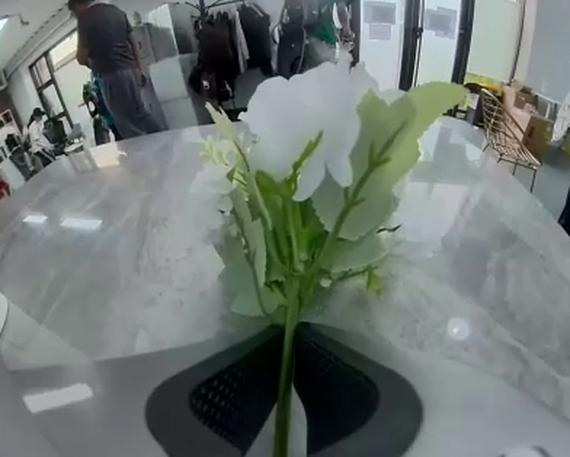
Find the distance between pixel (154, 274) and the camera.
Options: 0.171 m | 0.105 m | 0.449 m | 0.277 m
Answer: 0.171 m
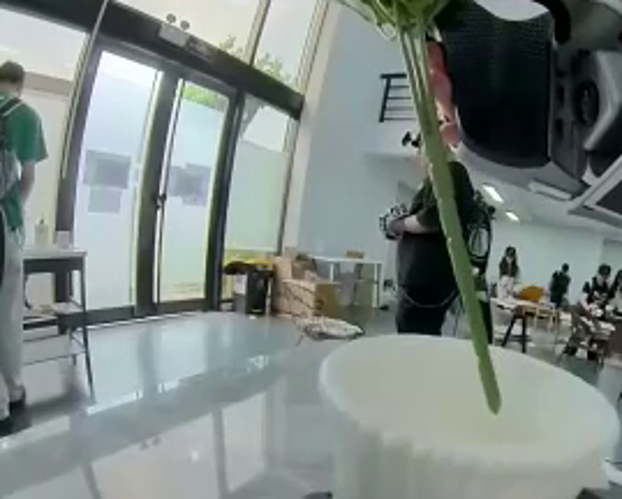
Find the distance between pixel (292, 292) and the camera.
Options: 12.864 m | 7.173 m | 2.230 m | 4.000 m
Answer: 4.000 m
